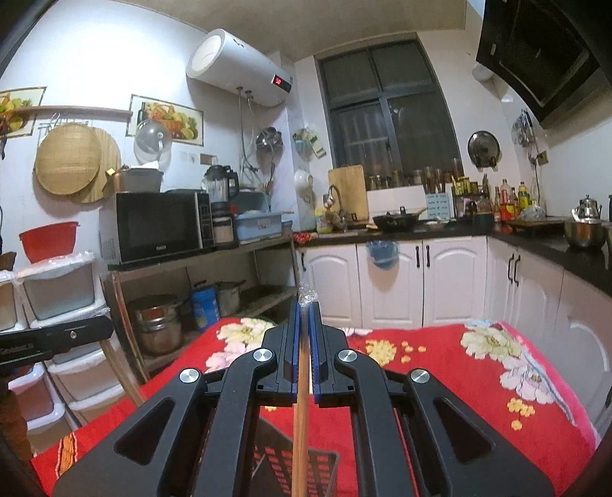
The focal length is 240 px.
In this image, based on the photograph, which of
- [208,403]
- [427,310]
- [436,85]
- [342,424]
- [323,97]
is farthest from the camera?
[323,97]

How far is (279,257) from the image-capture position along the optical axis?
65.41 inches

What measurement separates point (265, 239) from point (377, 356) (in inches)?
44.51

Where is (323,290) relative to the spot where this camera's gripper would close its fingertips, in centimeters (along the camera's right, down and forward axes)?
(13.3, 23.0, 143.5)

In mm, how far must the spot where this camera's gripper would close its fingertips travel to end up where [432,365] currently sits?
344

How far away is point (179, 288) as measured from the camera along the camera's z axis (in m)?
1.183

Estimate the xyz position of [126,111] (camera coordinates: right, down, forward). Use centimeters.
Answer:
(-96.9, -76.6, 82.9)

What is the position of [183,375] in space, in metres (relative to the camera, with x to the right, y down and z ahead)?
(-0.040, 0.041, 0.062)

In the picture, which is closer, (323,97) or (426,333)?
(426,333)

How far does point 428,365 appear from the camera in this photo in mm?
337

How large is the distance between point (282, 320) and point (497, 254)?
1.372 m

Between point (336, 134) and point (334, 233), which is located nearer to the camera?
point (334, 233)

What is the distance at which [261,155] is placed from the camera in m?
1.828

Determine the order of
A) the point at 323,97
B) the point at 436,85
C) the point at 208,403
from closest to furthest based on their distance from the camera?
the point at 208,403 < the point at 436,85 < the point at 323,97

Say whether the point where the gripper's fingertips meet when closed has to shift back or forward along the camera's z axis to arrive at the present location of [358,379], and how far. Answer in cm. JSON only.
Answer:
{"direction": "back", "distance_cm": 6.4}

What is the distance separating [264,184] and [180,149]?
0.798 meters

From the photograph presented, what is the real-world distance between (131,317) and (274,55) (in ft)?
8.140

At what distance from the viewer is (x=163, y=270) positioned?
76.4cm

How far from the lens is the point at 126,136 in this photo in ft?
2.875

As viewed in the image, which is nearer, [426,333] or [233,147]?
[426,333]

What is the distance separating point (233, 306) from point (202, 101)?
1.409m

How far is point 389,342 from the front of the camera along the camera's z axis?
1.440ft

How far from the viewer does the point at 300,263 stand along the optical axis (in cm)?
161.5

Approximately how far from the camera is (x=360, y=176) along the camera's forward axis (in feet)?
6.070

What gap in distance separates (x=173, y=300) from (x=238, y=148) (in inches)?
50.66

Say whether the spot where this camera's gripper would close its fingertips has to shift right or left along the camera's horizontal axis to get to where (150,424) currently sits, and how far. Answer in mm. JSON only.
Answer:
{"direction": "left", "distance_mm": 46}

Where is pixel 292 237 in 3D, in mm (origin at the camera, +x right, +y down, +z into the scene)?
(-76, -88, 1567)
